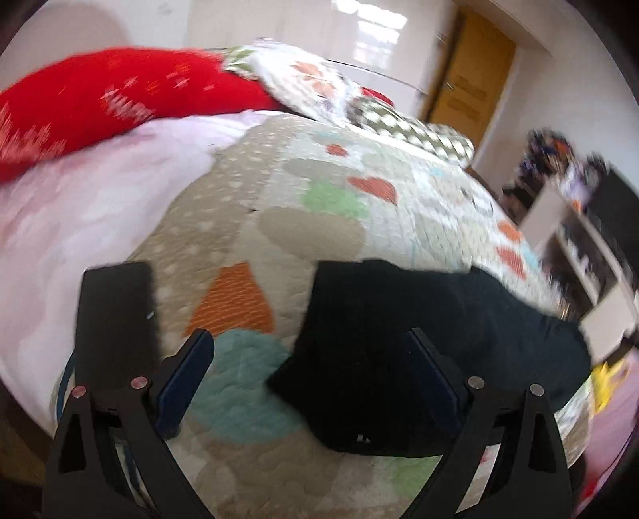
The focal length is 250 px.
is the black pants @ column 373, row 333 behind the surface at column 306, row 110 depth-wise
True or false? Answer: false
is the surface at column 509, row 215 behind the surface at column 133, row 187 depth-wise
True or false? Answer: true
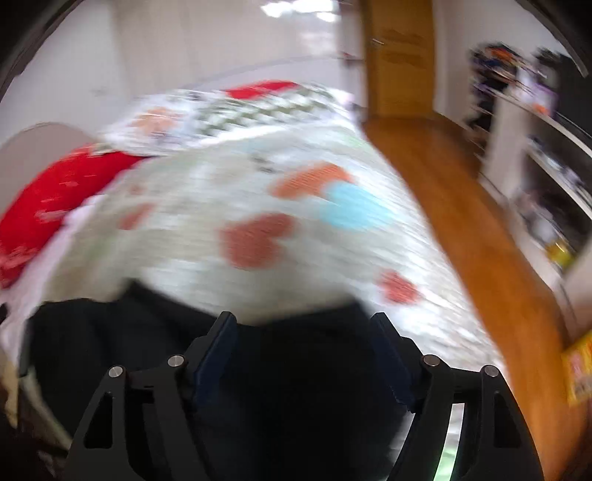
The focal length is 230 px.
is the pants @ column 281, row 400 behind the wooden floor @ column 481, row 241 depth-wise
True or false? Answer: false
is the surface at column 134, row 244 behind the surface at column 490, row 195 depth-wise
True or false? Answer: false
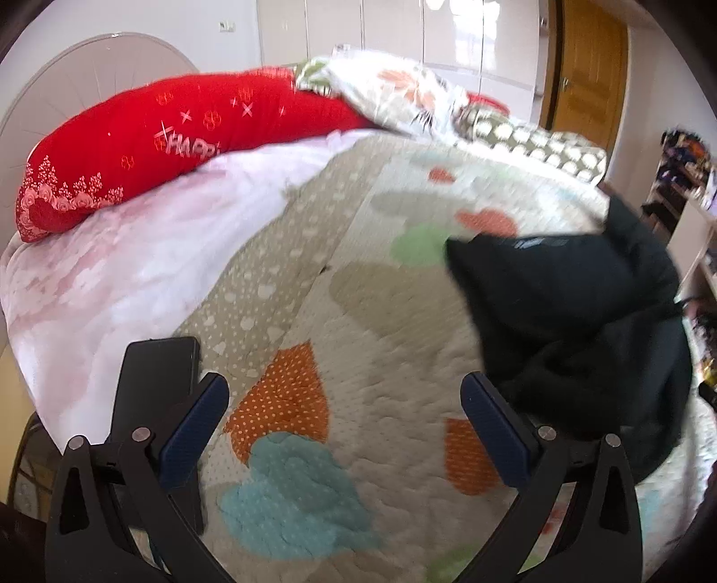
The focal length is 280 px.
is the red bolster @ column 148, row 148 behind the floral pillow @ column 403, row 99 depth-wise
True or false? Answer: false
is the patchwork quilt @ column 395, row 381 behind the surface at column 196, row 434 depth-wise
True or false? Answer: true
